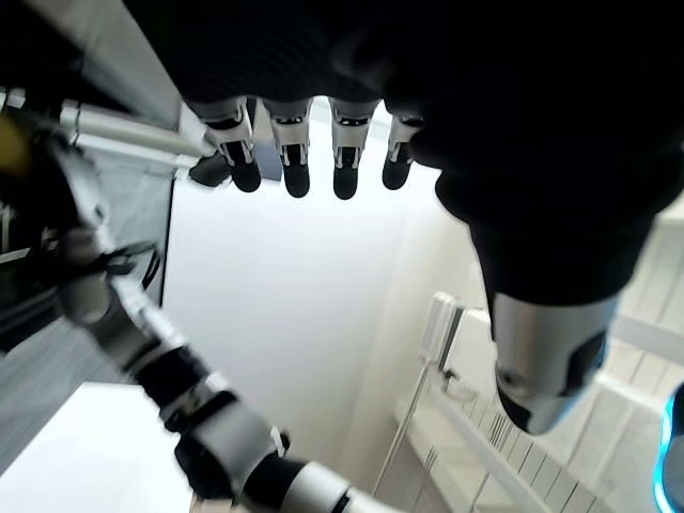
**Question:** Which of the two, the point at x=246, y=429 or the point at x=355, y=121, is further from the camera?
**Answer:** Farther: the point at x=246, y=429

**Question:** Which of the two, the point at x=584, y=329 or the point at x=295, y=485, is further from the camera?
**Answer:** Farther: the point at x=295, y=485

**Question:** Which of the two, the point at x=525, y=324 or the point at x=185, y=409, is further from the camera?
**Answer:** Farther: the point at x=185, y=409

